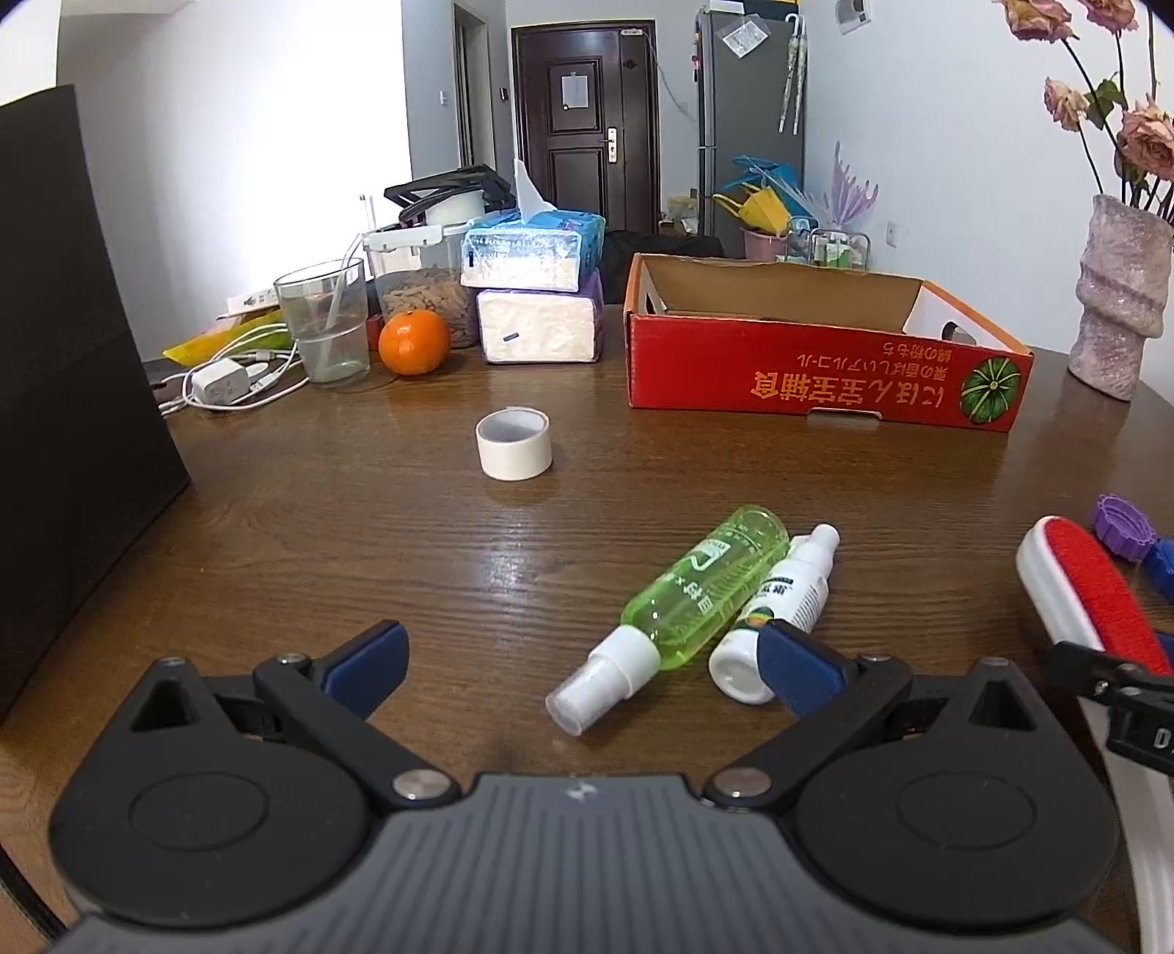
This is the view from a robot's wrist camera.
Prompt: For grasp planning, which is the physically smaller object: the white cap at pixel (625, 660) or the green spray bottle at pixel (687, 607)?
Response: the white cap

Prompt: The red cardboard box at pixel (719, 336) won't move. To reach it, does the green spray bottle at pixel (687, 607) go up or down in the image?
Response: up

Prompt: Toward the red cardboard box at pixel (719, 336): does the white cap at pixel (625, 660) go closer to the camera or farther from the camera?
Response: farther

Prompt: Which is it in the photo: is the white cap at pixel (625, 660) up or down from the red cardboard box at pixel (719, 336)?
Response: down

